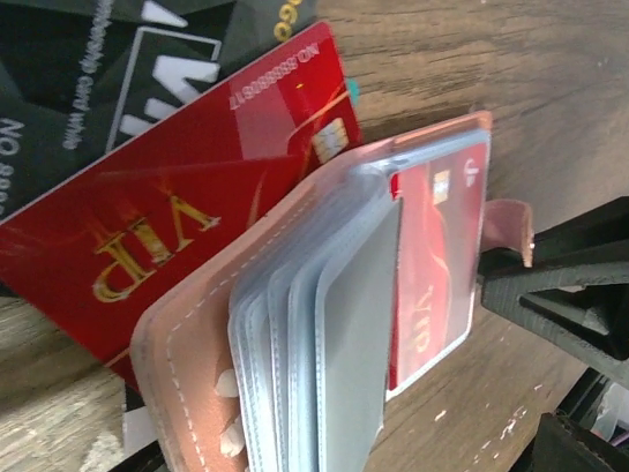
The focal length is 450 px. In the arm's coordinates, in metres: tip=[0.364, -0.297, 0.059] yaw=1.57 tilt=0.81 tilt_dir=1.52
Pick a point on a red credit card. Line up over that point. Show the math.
Red credit card: at (98, 247)
Spot straight below the gripper: (247, 349)
Error right in the image: about -0.029 m
Error up in the image: about 0.042 m
Image right, in the arm's axes = (cos(yaw), sin(yaw)) = (cos(1.57), sin(1.57)) = (0.001, 1.000)
Image up, in the arm's axes = (-sin(yaw), cos(yaw)) = (-1.000, 0.001)
Move = error right * image right + error up * image up = -0.029 * (0.001, 1.000) + 0.042 * (-1.000, 0.001) = (-0.042, -0.029) m
Goal = tip + move = (0.364, -0.297) + (-0.042, -0.029) = (0.322, -0.326) m
Length of the move = sqrt((-0.042)^2 + (-0.029)^2) = 0.051 m
Already lined up (within 0.02 m)? 0.051 >= 0.02, so no
